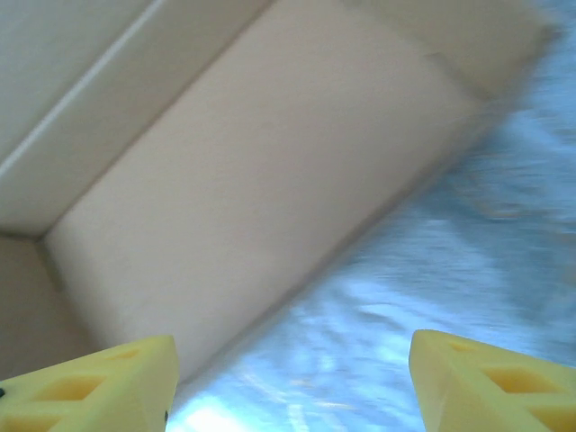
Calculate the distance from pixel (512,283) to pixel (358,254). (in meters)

about 0.070 m

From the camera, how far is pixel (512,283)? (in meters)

about 0.157 m

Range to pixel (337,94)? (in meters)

about 0.204 m

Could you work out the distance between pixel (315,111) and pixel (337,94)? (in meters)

about 0.016 m

